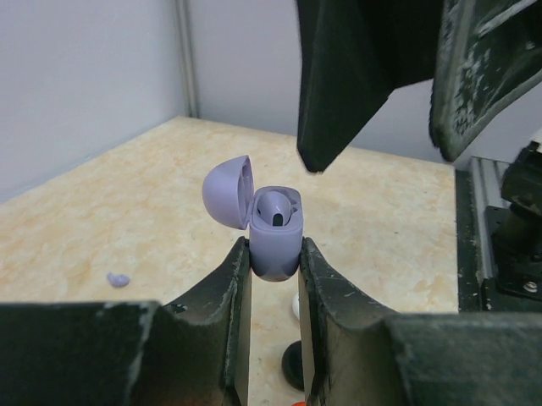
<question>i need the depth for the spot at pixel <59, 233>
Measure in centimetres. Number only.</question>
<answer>48.8</answer>
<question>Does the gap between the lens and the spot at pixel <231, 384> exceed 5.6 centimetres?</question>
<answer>Yes.</answer>
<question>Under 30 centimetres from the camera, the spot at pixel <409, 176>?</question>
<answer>No.</answer>
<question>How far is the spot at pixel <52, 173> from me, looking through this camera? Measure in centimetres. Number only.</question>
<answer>62.6</answer>
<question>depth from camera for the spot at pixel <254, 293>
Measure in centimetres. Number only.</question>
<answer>40.1</answer>
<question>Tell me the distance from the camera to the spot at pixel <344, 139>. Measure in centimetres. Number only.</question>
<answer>12.9</answer>
